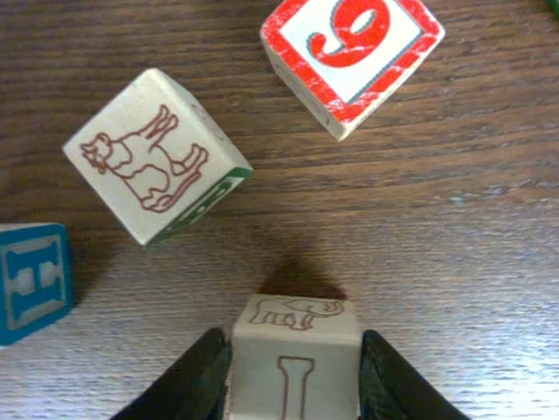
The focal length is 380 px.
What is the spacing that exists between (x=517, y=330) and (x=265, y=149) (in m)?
0.10

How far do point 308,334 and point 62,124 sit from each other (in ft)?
0.33

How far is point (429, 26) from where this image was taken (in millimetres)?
80

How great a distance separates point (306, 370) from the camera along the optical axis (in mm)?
87

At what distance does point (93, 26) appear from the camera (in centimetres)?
12.1

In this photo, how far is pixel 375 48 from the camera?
8.3 cm

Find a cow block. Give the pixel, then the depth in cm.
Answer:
(156, 154), 8.9 cm

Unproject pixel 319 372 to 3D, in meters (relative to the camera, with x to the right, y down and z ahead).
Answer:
(0.009, 0.037, 0.087)

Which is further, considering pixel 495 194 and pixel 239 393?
pixel 495 194

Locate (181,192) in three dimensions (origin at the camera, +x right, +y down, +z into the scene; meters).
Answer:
(-0.023, -0.004, 0.089)

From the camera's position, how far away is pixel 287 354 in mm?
88

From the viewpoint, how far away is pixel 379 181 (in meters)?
0.12

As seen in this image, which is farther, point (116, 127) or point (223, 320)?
point (223, 320)

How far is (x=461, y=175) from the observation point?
0.368 feet

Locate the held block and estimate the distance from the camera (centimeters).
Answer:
(294, 352), 8.7 centimeters

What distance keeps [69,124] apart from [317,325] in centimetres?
10.0

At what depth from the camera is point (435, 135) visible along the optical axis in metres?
0.11

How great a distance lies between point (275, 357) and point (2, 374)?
0.347ft
